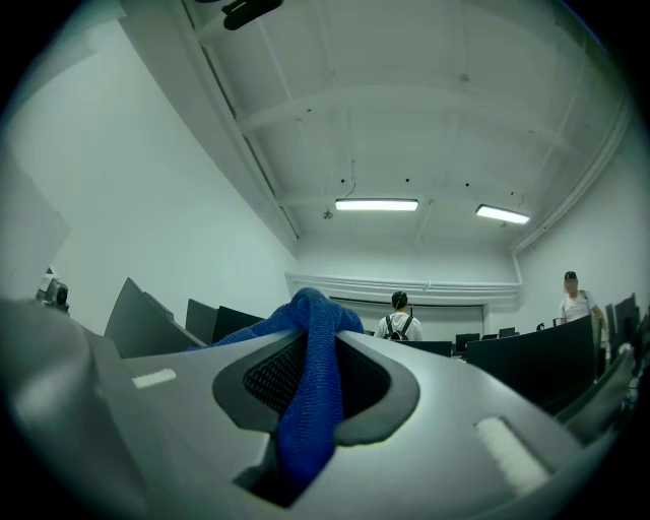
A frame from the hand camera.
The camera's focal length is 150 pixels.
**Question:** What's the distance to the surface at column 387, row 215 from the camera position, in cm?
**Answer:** ~284.2 cm

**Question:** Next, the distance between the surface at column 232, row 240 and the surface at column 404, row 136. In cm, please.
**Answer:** ~264.6 cm

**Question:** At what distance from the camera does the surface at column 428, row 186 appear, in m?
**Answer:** ~2.156 m

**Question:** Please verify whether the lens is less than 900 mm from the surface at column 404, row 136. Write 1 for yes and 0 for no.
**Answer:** 0

